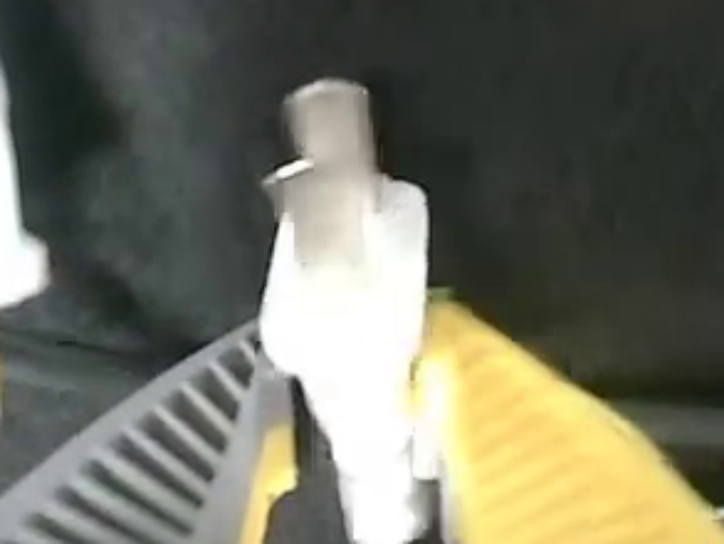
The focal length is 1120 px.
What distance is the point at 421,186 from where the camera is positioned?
0.117 m

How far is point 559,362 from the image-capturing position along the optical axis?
12.9 centimetres

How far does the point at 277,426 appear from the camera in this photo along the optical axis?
114mm

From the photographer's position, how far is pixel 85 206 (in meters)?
0.119

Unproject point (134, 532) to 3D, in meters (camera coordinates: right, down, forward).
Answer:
(-0.019, 0.022, 0.096)

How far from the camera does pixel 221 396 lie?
0.377ft

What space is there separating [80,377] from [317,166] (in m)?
0.041

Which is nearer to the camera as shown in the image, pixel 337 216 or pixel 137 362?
pixel 337 216

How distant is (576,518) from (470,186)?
0.036 meters

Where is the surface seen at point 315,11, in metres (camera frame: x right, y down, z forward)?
(-0.005, -0.025, 0.107)

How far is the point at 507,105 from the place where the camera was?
112 millimetres

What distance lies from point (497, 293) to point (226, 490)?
38mm

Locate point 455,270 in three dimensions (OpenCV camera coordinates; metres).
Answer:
(0.010, 0.000, 0.122)

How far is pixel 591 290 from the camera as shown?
124 millimetres

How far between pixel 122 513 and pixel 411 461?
1.38 inches

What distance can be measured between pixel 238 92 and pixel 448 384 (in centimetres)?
3.6

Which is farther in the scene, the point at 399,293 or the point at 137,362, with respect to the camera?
the point at 137,362

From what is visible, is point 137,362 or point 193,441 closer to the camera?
point 193,441

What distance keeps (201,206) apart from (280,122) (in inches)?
0.52

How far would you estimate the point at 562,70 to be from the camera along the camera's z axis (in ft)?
0.360

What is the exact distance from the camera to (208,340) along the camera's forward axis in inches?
5.03
